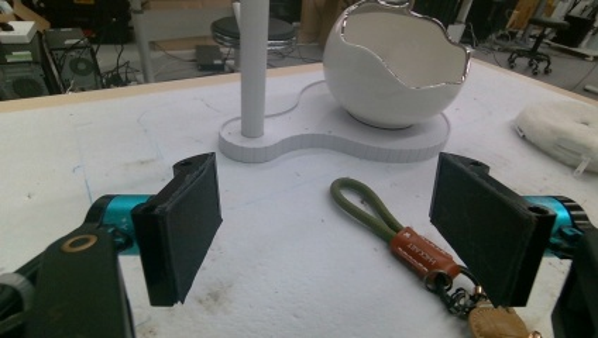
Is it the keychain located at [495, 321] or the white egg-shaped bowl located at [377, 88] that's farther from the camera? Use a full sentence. Out of the keychain located at [495, 321] and the white egg-shaped bowl located at [377, 88], the one further from the camera is the white egg-shaped bowl.
